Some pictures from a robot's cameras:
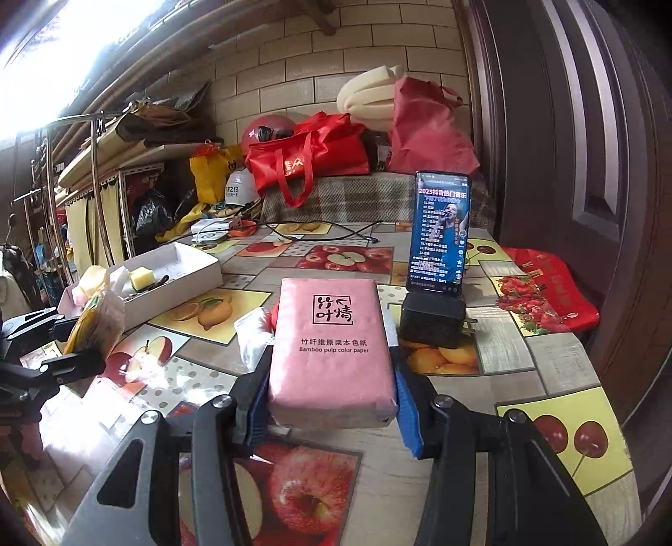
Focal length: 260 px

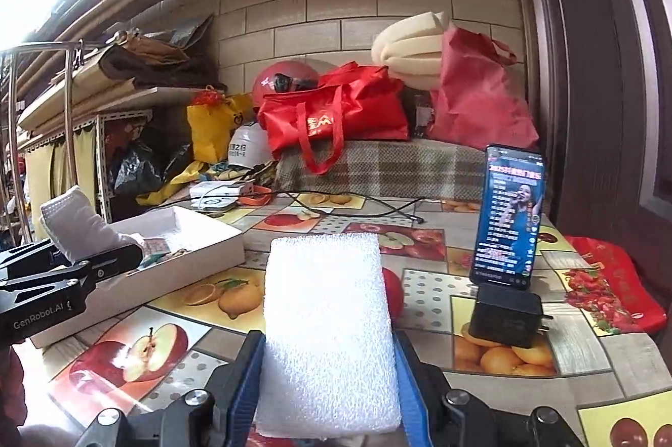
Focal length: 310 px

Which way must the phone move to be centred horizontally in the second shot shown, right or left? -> left
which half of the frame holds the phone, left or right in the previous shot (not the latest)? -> right
